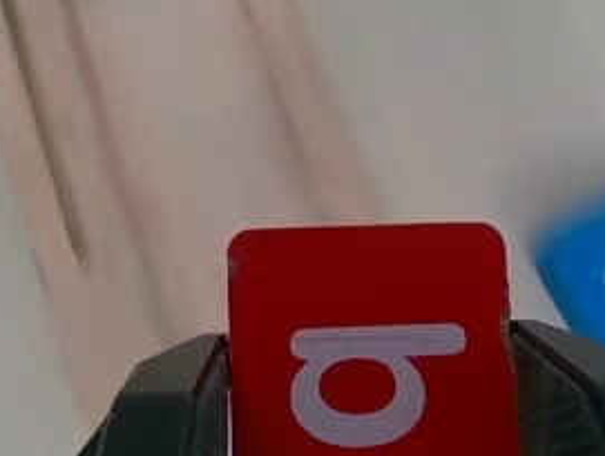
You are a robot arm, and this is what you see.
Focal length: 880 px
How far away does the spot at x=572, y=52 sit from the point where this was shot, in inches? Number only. 7.3
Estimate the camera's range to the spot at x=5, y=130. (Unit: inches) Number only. 6.9
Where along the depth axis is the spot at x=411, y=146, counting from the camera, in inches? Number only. 6.9
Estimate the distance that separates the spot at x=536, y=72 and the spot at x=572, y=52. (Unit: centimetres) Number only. 0.9
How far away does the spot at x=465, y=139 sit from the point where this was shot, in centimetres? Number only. 17.8
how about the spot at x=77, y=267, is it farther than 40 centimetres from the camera nope
